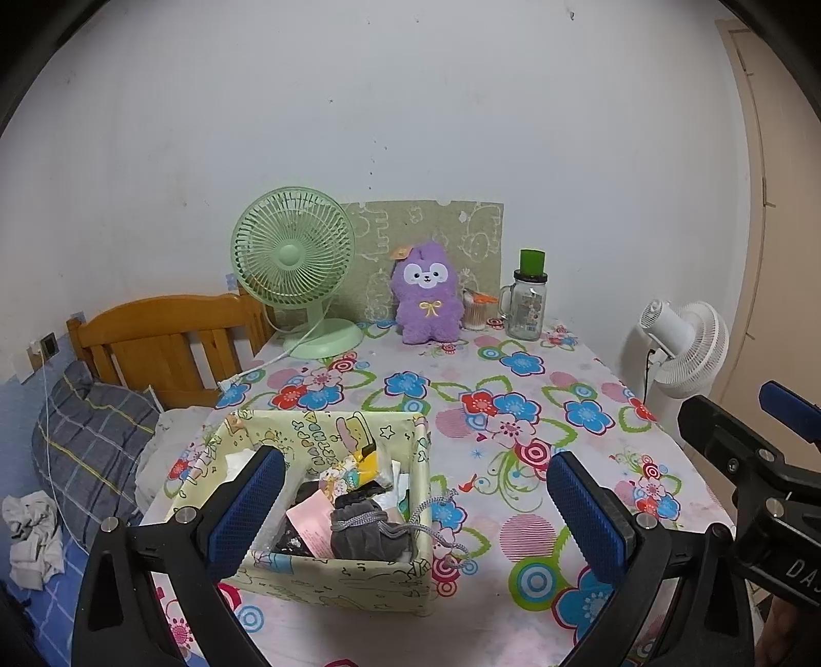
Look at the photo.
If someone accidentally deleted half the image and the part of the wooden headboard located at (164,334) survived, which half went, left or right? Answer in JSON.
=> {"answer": "right"}
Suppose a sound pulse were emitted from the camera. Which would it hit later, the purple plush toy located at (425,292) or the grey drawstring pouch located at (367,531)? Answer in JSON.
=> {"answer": "the purple plush toy"}
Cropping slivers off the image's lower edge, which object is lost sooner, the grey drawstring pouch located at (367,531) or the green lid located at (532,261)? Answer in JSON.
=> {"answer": "the grey drawstring pouch"}
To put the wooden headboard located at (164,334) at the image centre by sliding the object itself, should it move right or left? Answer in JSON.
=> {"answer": "right"}
